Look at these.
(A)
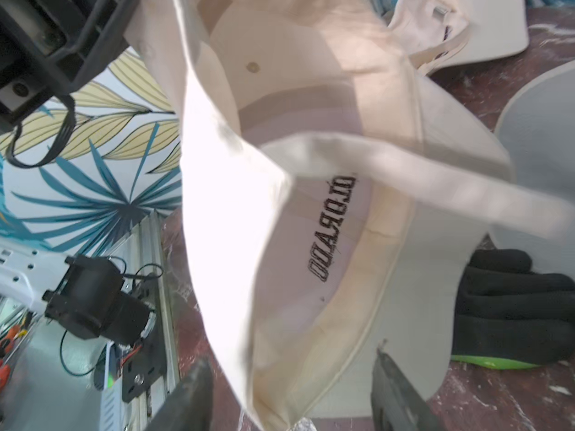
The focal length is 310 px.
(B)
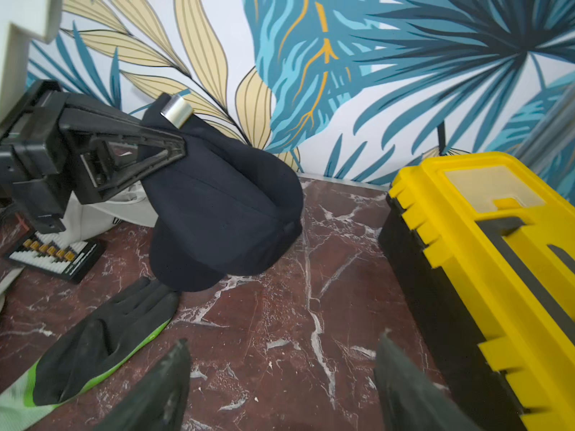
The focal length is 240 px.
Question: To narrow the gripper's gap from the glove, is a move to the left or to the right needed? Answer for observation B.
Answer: left

